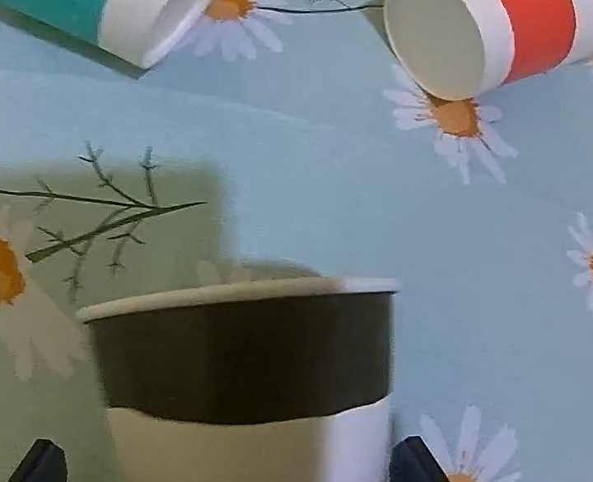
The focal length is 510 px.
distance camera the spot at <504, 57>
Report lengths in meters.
0.169 m.

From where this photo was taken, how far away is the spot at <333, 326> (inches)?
3.3 in.

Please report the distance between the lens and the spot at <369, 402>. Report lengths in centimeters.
9.1 cm.

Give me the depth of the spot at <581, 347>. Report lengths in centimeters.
19.5 cm.

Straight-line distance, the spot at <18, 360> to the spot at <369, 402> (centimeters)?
10.2 cm.

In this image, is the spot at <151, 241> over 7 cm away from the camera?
Yes.

